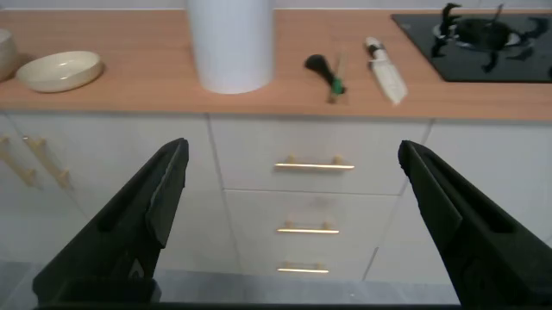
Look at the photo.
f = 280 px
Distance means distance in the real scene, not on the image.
Determine the distance from the spot at (284, 292) to the spot at (177, 234).
Around 17 inches.
Camera-to-spot at (177, 234) range?
Around 34 inches.
Would the spot at (395, 100) be more than 15 inches from the camera in this shot?
Yes.
